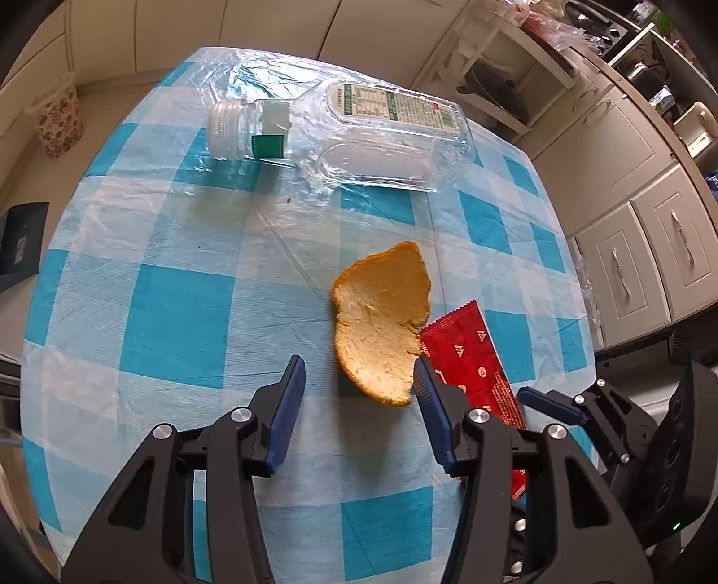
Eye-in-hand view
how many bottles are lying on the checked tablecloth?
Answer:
There is one bottle on the tablecloth.
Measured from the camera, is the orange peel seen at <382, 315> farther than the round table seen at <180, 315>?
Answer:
Yes
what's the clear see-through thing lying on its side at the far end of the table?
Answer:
an empty plastic bottle
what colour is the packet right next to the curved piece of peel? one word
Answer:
Red
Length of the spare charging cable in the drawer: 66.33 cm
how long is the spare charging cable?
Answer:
66.33 cm
